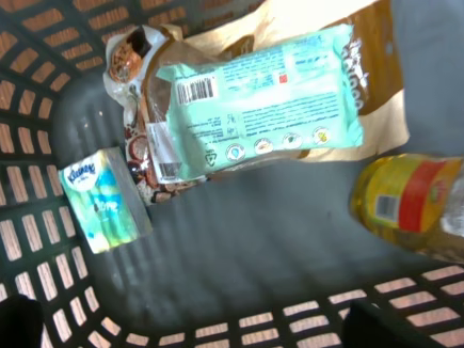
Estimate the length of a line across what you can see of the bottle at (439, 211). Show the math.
Real size ~ 5.5 cm
Opposite edges: (439, 157), (439, 258)
Size in pixels = 258 - 157 = 101 px
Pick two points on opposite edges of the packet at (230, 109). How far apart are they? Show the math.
Real size ~ 14.0 cm
Opposite edges: (149, 126), (349, 85)
Size in pixels = sqrt((349 - 149)**2 + (126 - 85)**2) = 204 px
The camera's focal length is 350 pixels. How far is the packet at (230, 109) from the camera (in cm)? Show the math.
Depth = focal length * real size / size in pixels = 350 * 14.0 / 204 = 24.0 cm
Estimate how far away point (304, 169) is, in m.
0.286
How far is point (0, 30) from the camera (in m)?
0.199
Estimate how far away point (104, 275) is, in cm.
30.4
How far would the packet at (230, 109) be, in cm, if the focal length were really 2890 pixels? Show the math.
Depth = focal length * real size / size in pixels = 2890 * 14.0 / 204 = 198.3 cm
